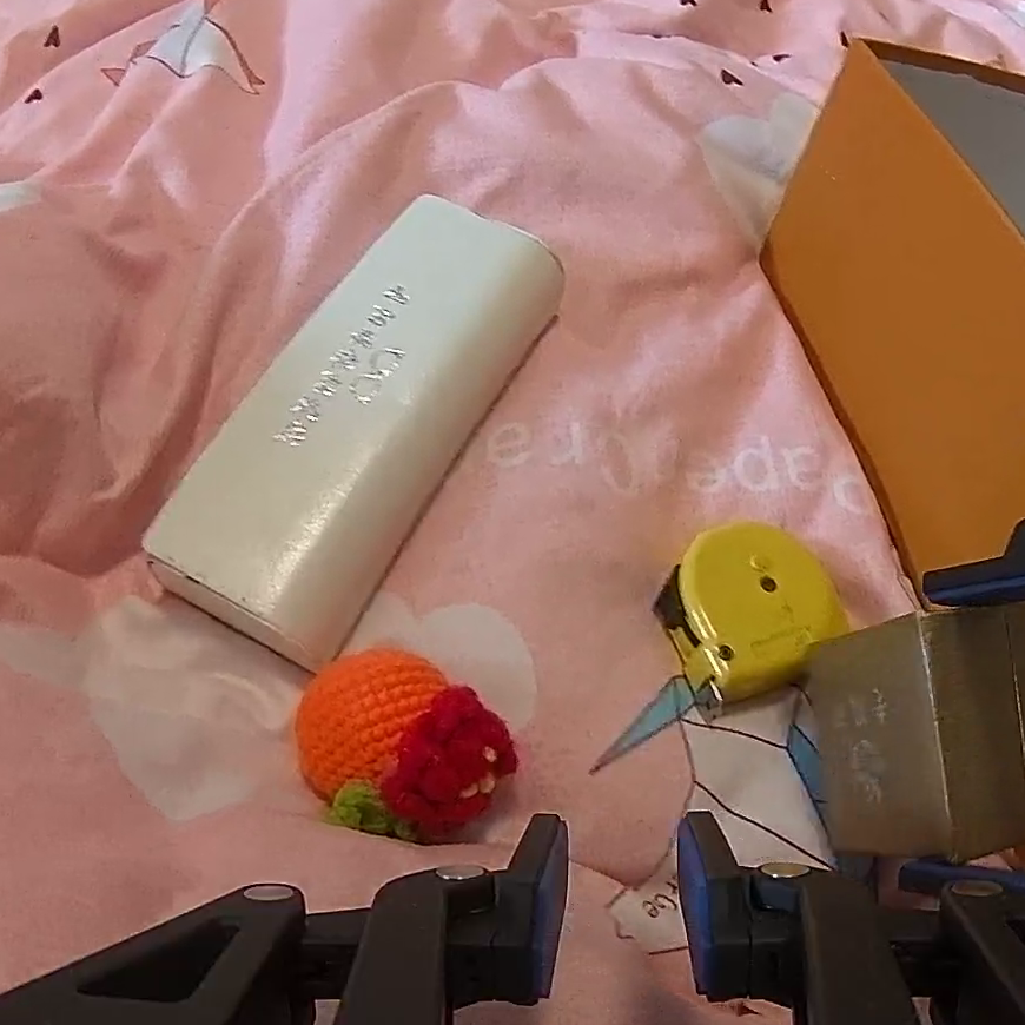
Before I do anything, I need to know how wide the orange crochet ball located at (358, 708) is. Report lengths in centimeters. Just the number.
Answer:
3.9
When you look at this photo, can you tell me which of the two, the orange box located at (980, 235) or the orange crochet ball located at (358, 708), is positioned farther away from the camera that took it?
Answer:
orange box
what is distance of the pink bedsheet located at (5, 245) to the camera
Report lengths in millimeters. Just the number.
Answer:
195
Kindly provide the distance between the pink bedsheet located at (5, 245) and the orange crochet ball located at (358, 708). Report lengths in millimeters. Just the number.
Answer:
183
